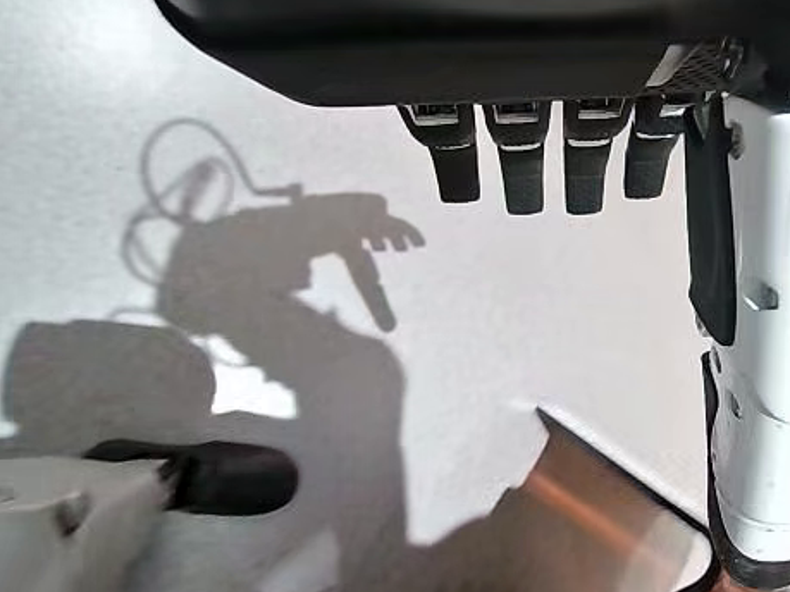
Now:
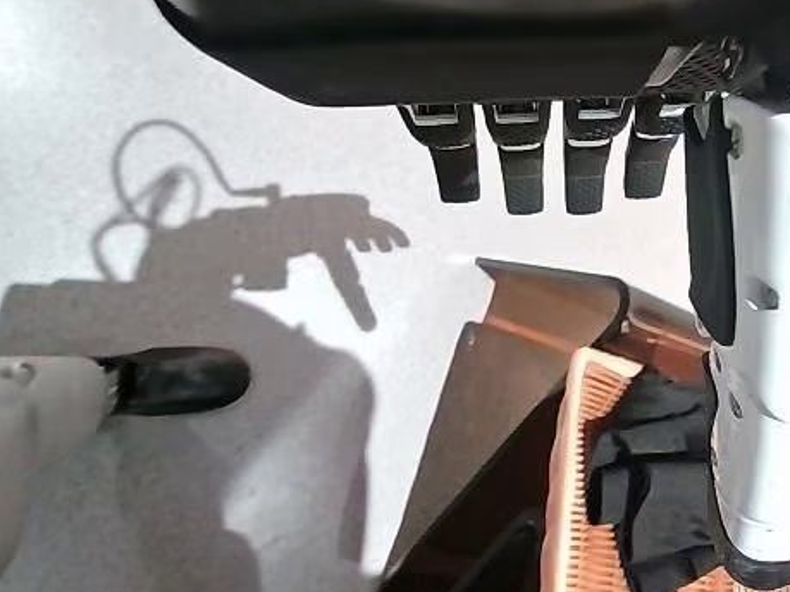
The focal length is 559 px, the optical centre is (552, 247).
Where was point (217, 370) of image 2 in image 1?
[272, 473]
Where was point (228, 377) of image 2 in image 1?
[279, 481]
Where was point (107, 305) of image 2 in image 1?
[190, 384]
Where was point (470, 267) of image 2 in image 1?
[529, 416]
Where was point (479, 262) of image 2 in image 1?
[539, 413]
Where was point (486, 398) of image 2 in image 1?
[511, 560]
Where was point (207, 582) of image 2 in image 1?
out of view
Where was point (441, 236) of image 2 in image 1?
[510, 377]
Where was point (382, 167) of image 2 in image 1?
[474, 297]
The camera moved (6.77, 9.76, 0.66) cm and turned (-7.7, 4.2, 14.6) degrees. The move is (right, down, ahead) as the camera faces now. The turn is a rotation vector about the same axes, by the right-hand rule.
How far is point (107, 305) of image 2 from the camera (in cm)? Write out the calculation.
Same point in image 1: (190, 384)
Lens distortion: small
Corrected for the turn = (190, 384) rotated by (7.7, -4.2, -14.6) degrees = (182, 404)
Parallax in y = 404 - 305 = 99 px
Pixels from centre = 404 - 247 = 157 px
Depth = (focal length · move down - pixels from centre · move ahead) / parallax = (559 · 9.76 - 157 · 0.66) / 99 = (5455.84 - 103.62) / 99 = 5352.22 / 99 = 54.1 cm
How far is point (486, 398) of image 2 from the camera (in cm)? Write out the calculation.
Same point in image 1: (511, 560)
Lens distortion: small
Corrected for the turn = (511, 560) rotated by (7.7, -4.2, -14.6) degrees = (540, 474)
Parallax in y = 474 - 398 = 76 px
Pixels from centre = 474 - 247 = 227 px
Depth = (focal length · move down - pixels from centre · move ahead) / parallax = (559 · 9.76 - 227 · 0.66) / 76 = (5455.84 - 149.82) / 76 = 5306.02 / 76 = 69.8 cm
